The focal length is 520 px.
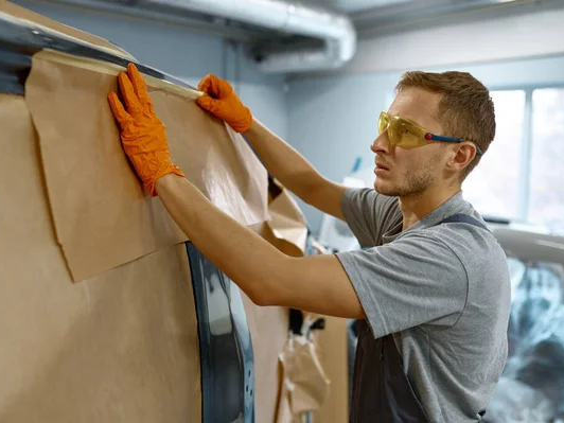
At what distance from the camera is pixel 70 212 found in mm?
647

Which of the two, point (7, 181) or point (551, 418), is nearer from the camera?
point (7, 181)

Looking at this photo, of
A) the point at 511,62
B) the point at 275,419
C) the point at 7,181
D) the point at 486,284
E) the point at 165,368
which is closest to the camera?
the point at 7,181

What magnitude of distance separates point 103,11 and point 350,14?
1.74 meters

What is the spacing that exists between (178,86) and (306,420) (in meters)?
1.08

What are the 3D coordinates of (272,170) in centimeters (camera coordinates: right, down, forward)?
(-3, -12, 150)

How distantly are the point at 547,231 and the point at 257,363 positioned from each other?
177 centimetres

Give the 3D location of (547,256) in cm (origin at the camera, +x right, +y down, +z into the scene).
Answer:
(109, 18, 214)

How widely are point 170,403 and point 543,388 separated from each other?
73.2 inches

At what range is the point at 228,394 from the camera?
956mm

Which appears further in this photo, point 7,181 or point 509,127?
point 509,127

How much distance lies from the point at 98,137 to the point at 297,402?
1.00 meters

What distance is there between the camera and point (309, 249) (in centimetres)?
165

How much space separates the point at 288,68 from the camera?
4.07 meters

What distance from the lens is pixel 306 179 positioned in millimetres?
1530

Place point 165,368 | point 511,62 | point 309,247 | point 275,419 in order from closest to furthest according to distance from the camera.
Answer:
point 165,368
point 275,419
point 309,247
point 511,62

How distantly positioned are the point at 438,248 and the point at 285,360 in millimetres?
623

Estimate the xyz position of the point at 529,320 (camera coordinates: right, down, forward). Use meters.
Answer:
(1.05, 0.47, 2.22)

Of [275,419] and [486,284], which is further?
[275,419]

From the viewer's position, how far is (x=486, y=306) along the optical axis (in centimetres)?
105

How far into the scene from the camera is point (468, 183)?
12.7ft

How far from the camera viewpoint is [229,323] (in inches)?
38.4

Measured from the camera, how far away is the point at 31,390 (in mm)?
562
